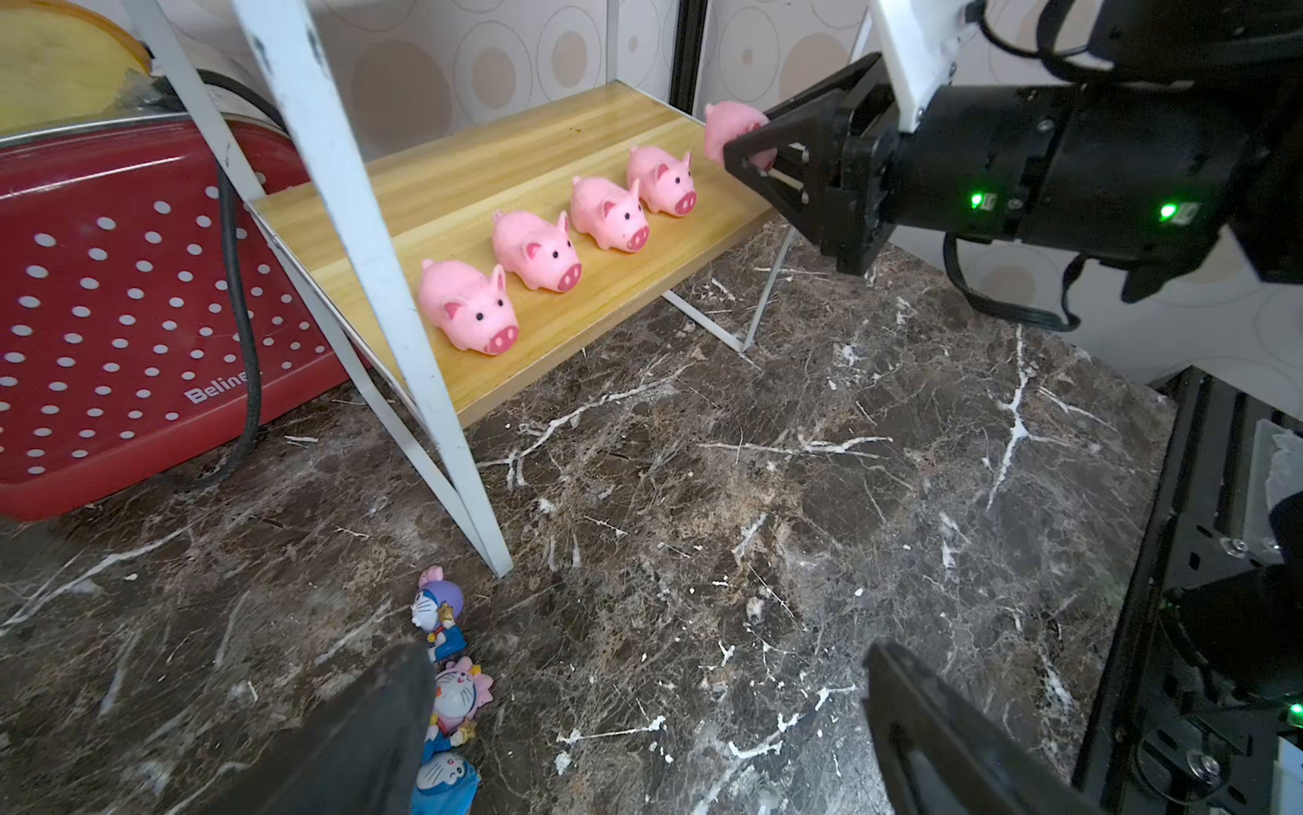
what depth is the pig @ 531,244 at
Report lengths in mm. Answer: around 215 millimetres
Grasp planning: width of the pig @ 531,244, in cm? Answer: around 4.0 centimetres
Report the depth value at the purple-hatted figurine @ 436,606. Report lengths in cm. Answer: around 27.2 centimetres
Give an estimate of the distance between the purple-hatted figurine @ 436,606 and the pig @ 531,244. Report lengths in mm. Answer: around 205 millimetres
